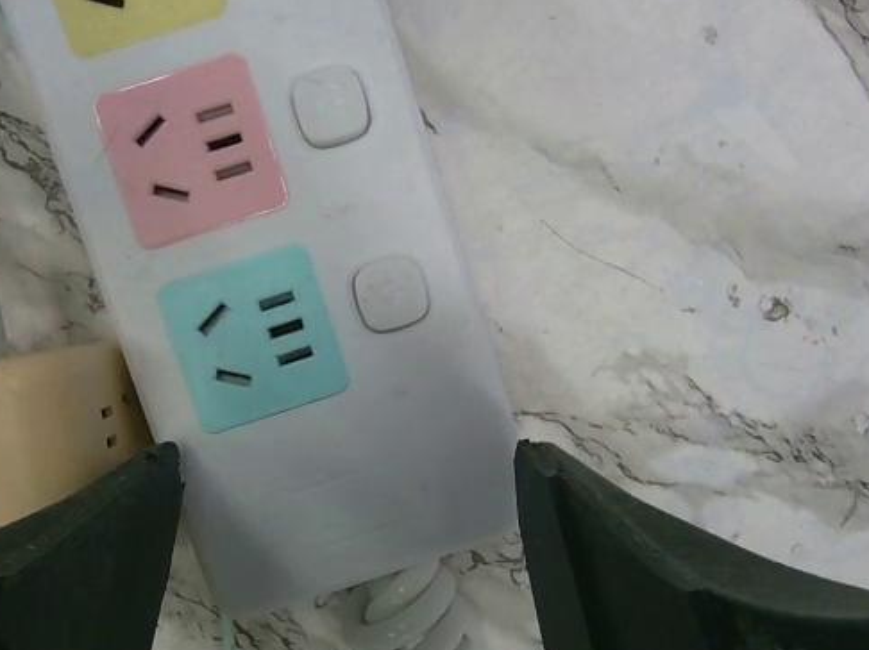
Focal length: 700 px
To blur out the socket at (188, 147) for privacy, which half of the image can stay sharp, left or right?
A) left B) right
B) right
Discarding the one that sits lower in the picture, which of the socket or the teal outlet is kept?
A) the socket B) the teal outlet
A) the socket
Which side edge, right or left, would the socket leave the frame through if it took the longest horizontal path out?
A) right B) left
A) right
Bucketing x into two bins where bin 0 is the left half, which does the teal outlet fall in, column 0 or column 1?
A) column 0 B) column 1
A) column 0
